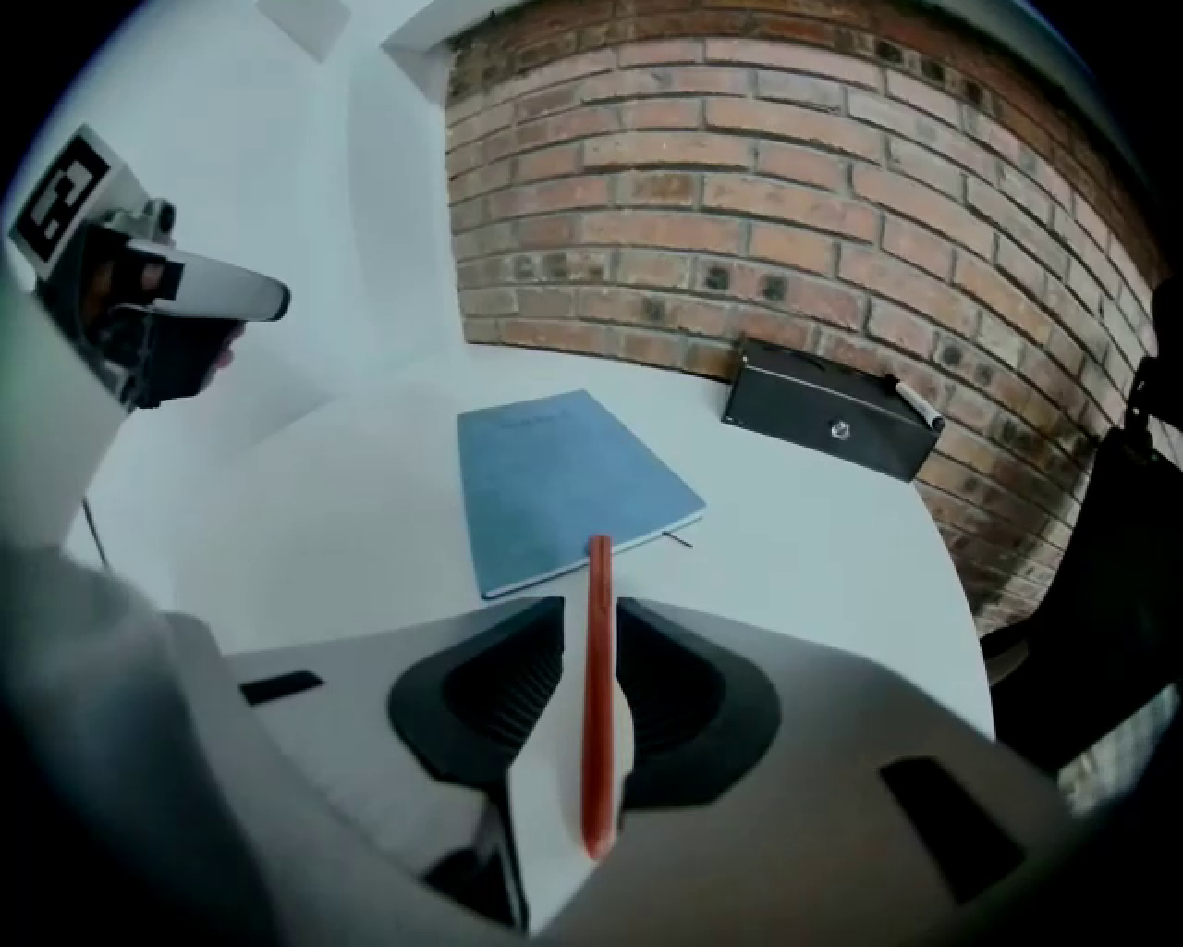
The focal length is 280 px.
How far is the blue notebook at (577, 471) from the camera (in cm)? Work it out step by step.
Actual span ≈ 15.4 cm
Edge pixels: (466, 509), (647, 449)
Span in pixels = sqrt((647 - 466)^2 + (509 - 449)^2) = 191 px
Distance from the camera = focal length * actual span / span in pixels = 280 * 15.4 / 191 = 22.6 cm
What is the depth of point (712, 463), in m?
0.235
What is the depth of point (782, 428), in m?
0.262
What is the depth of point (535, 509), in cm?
19.1
